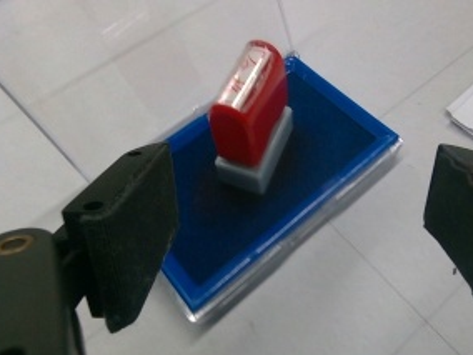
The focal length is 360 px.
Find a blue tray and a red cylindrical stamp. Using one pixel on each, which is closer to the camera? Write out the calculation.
Blue tray: at (242, 229), depth ≈ 16.9 cm
Red cylindrical stamp: at (247, 109), depth ≈ 14.4 cm
Compare the depths: 14.4 < 16.9
Closer: red cylindrical stamp
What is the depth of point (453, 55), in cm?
23.2
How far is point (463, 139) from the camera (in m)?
0.20
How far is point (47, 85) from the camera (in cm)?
20.3
